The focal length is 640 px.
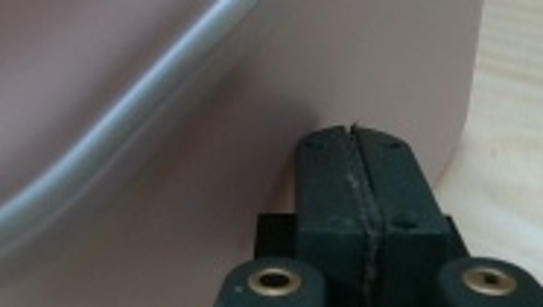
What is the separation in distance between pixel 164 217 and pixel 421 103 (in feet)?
0.326

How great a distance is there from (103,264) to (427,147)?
0.407 ft

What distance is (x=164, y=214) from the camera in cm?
8.5

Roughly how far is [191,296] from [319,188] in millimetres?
28

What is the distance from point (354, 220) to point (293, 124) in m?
0.023

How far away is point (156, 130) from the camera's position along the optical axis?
7.6 cm

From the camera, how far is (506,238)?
18.7 cm

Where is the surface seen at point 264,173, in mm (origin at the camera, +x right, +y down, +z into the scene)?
(-1, 3, 99)

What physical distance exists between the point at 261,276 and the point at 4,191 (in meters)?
0.030

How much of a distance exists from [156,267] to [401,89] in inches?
3.14

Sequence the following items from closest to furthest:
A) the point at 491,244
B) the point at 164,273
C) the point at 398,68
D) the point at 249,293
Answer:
the point at 249,293, the point at 164,273, the point at 398,68, the point at 491,244

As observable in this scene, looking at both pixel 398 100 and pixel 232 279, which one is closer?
pixel 232 279

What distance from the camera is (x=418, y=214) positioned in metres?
0.082

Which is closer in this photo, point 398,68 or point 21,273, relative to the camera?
point 21,273

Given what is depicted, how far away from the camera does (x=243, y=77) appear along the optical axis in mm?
84

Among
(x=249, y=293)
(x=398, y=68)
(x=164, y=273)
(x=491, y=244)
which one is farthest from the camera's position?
(x=491, y=244)

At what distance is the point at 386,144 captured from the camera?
105mm

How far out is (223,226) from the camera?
0.097 m

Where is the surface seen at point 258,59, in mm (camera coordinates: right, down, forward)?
(-2, -13, 85)

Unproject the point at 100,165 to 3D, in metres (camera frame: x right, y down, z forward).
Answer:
(-0.019, 0.001, 0.072)

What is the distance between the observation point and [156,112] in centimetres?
7.5

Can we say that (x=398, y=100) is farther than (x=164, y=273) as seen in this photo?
Yes

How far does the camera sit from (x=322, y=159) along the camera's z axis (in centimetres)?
9.7
